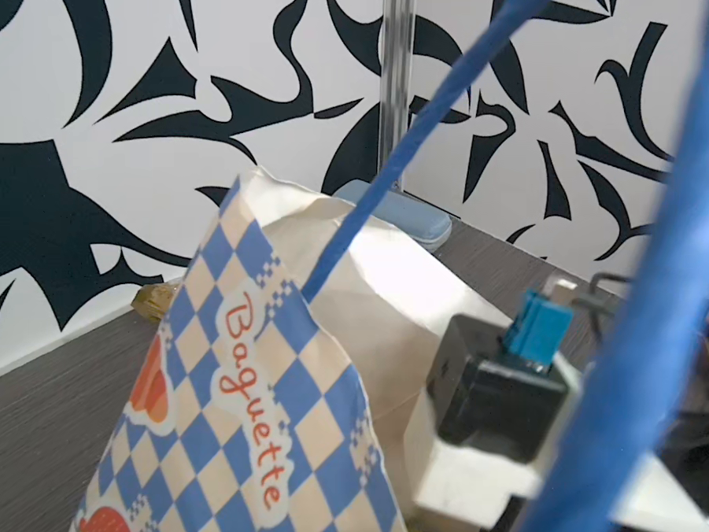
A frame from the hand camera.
Please report the distance between the lens and the spot at (268, 101). Give it in mm. No need to be exact. Use a full sentence.
=> The image puts the spot at (268, 101) at a depth of 708mm.
Compute the depth of the spot at (241, 205) in camera coordinates. Give it in mm. No need to be exact. Use a full sentence.
=> The camera sees the spot at (241, 205) at a depth of 181mm.
For this image, determine the depth of the spot at (67, 64). Give it in mm. No need to be exact. Use a full sentence.
=> Looking through the camera, the spot at (67, 64) is about 531mm away.
